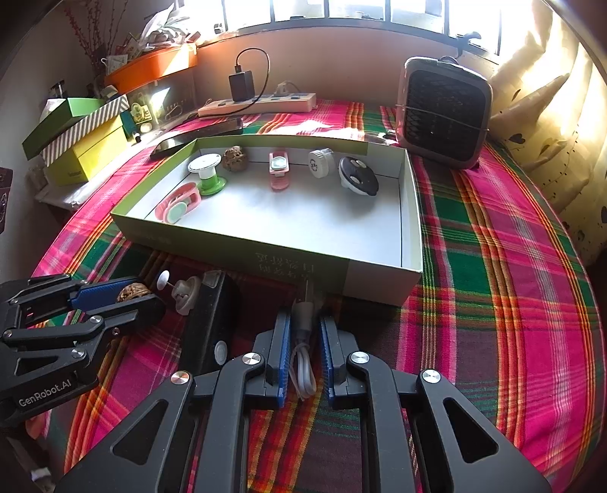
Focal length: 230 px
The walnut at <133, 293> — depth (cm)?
12 centimetres.
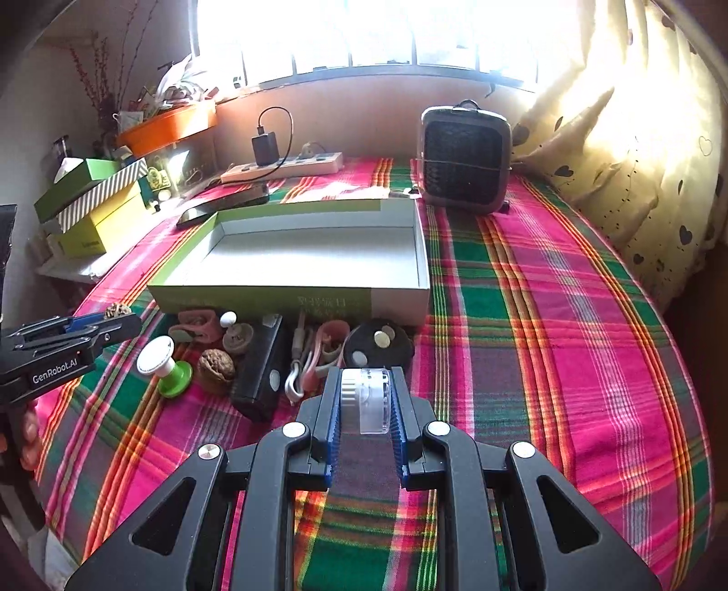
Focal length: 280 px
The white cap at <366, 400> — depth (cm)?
10 centimetres.
